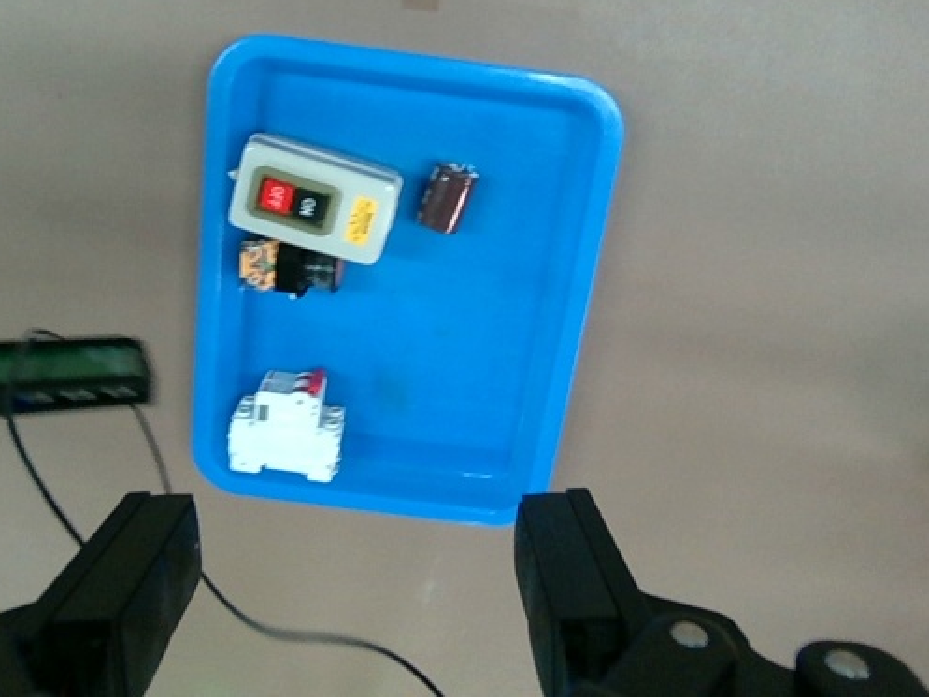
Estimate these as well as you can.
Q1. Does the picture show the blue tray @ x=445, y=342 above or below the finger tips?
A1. The blue tray @ x=445, y=342 appears above the finger tips in the picture.

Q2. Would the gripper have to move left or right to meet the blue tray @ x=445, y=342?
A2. I'm going with right.

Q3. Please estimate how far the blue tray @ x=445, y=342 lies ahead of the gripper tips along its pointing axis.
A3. That'd be 14.3 in.

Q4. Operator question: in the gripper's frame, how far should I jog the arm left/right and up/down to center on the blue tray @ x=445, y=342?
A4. The gripper should go 1.6 in right and 1.3 in down.

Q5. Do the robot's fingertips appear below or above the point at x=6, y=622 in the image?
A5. In the image, the robot's fingertips are above the point at x=6, y=622.

